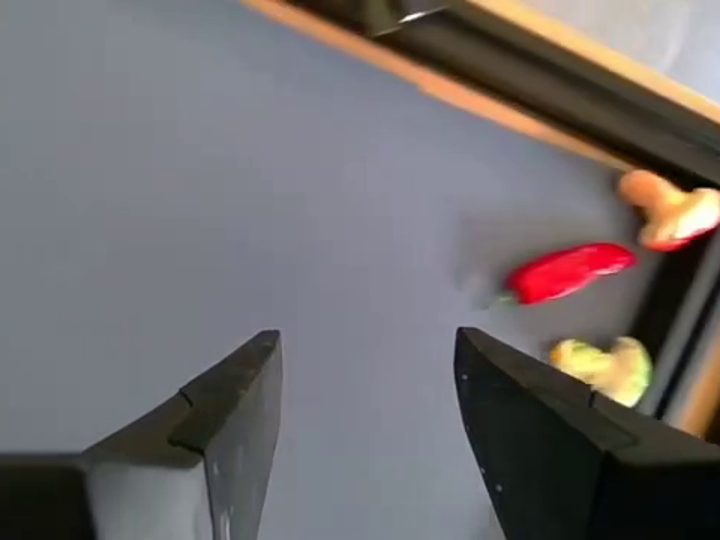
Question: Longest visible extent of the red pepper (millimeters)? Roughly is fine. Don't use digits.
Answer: Fifty-two millimetres

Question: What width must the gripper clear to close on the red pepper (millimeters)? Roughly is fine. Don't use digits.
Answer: Seventeen millimetres

